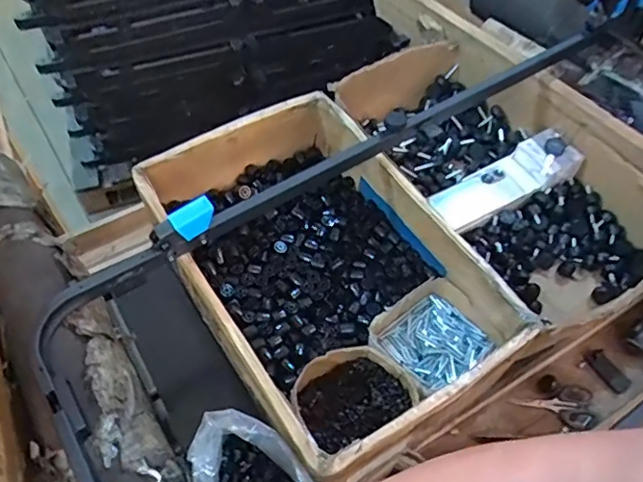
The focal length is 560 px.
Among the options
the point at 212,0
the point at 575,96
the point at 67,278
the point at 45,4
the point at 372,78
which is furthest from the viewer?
the point at 212,0

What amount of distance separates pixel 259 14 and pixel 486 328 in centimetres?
114.3

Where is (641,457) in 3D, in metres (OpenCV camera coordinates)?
(0.212, 0.144, 0.371)

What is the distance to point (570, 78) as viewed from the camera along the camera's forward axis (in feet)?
3.47

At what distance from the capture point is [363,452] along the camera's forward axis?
0.61 metres

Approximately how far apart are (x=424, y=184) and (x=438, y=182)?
0.03 metres

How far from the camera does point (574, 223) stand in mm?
962

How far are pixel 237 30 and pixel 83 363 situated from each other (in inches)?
47.44

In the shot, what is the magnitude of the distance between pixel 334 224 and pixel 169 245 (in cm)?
32.2

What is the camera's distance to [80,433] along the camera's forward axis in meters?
0.58

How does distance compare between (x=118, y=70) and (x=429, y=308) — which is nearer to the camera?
(x=429, y=308)

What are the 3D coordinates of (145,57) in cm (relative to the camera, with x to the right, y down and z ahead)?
(-49.6, -51.9, 157.6)

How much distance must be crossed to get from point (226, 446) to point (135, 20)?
1248 mm

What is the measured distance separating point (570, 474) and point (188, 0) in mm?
1482

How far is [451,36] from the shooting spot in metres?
1.13

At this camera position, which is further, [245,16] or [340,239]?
[245,16]

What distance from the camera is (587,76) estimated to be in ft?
3.38

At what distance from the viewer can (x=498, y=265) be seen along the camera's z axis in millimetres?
923

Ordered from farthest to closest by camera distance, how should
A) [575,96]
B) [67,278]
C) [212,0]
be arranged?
[212,0], [575,96], [67,278]

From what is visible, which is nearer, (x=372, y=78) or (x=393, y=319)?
(x=393, y=319)

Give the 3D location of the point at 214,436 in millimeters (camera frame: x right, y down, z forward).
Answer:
(-122, 222, 629)

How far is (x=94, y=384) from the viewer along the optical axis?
62.0 centimetres

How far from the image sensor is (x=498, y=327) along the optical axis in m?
0.78
